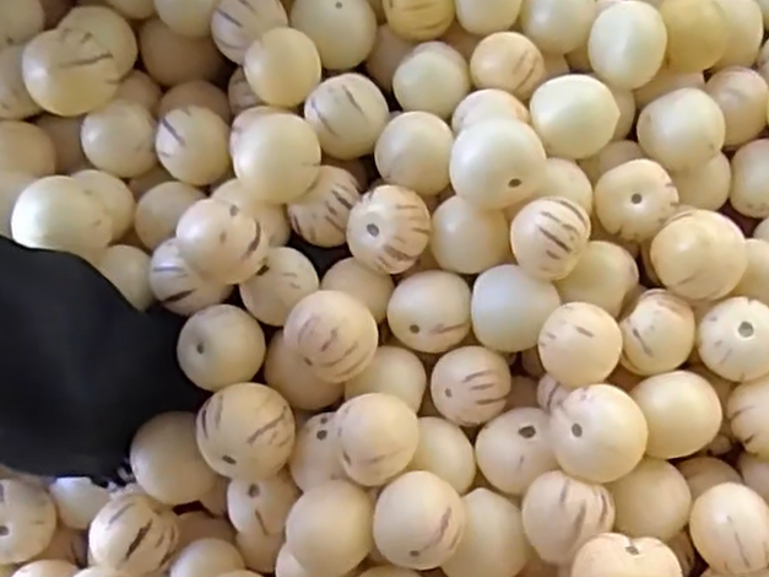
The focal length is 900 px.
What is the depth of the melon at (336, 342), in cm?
51.4
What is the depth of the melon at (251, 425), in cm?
51.7
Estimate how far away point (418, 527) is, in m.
0.463
